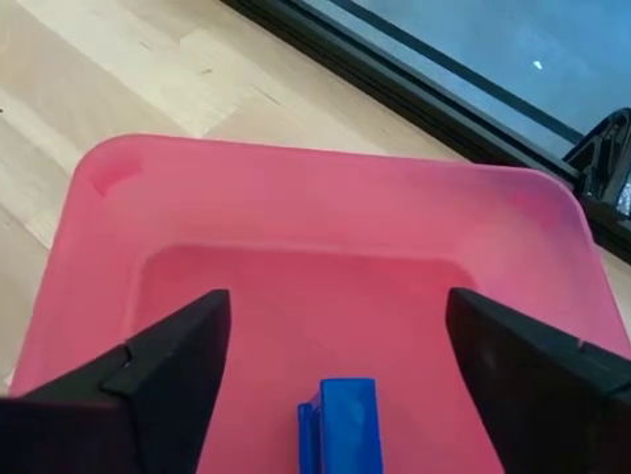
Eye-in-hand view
Input: Before approaching the blue block seen at (337, 419), how far must I move horizontally and vertically to be lined up? (in millimetres)
Output: 2mm left / 33mm down
Input: What's the distance to the blue block seen at (337, 419) from the camera position? (in millimetres)
Output: 118mm
